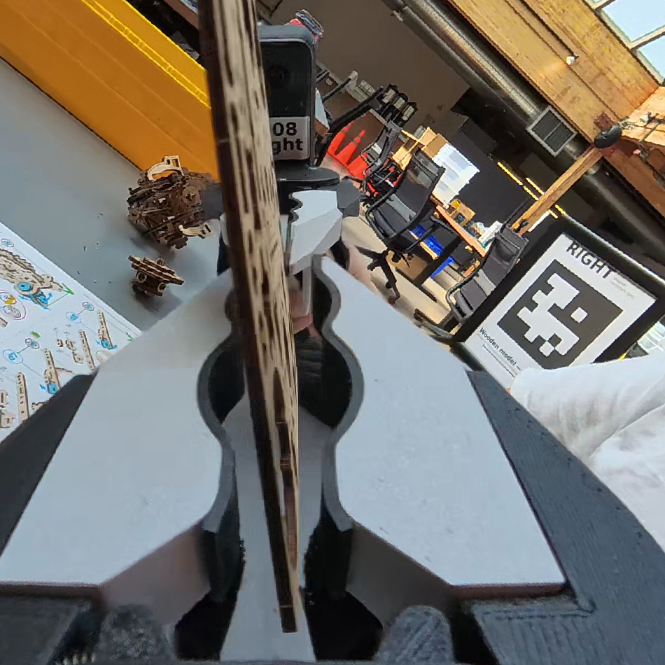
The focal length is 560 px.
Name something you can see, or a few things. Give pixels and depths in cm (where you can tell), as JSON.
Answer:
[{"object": "part-built wooden assembly", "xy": [166, 207], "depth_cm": 49.8}, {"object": "yellow bin", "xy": [89, 73], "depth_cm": 54.8}, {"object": "thin laser-cut wooden sheet", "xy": [257, 225]}]

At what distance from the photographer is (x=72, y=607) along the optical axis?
0.200 ft

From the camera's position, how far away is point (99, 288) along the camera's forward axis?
1.231ft

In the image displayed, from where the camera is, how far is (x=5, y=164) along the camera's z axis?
0.41 meters

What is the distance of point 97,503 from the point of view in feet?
0.24

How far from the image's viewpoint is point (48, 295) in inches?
12.97

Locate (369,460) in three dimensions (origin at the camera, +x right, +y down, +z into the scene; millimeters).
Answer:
(5, 18, 80)

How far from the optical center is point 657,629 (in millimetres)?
64

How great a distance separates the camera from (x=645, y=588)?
6.7 cm

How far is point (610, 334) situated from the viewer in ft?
3.04
